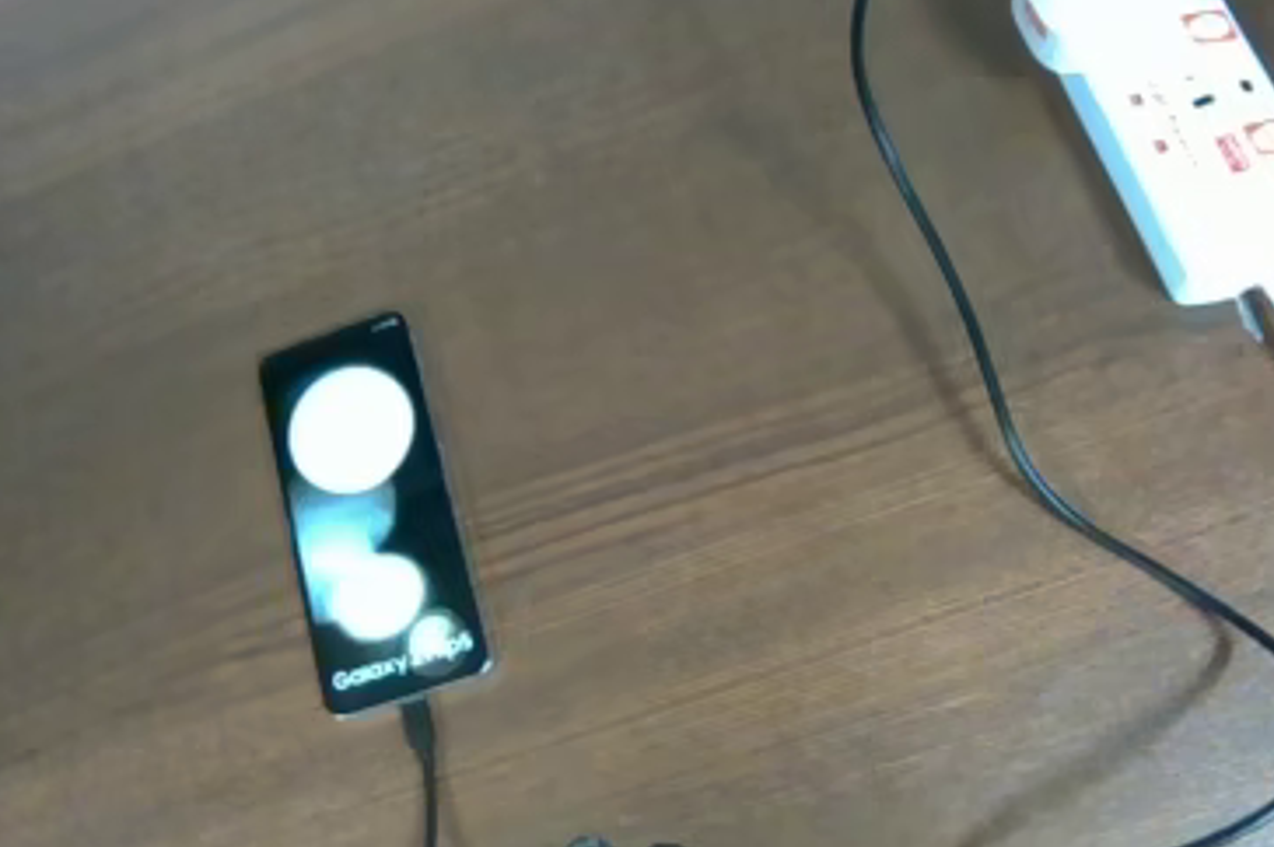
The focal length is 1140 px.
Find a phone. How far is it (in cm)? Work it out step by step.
Pixel: (393, 617)
Edge pixels: (293, 532), (449, 493)
Size in pixels = √((449 − 293)² + (532 − 493)²) = 161 px
True size ≈ 6.9 cm
Depth = focal length × true size / size in pixels = 1140 × 6.9 / 161 = 48.9 cm
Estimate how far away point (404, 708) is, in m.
0.456
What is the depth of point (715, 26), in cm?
52.1
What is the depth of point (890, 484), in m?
0.447
